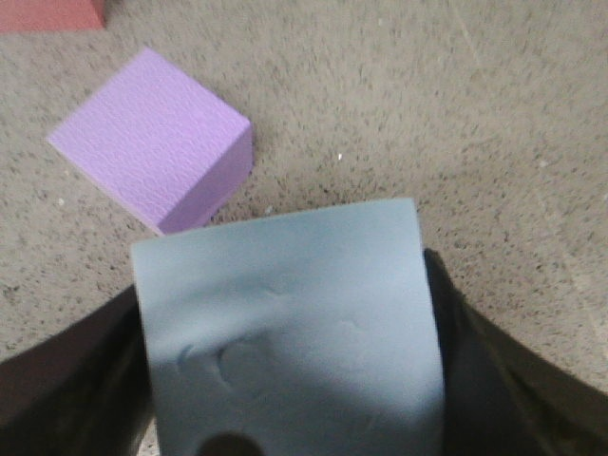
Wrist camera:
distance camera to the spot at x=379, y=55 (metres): 0.289
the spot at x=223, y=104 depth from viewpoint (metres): 0.204
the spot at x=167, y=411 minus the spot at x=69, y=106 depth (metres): -0.172
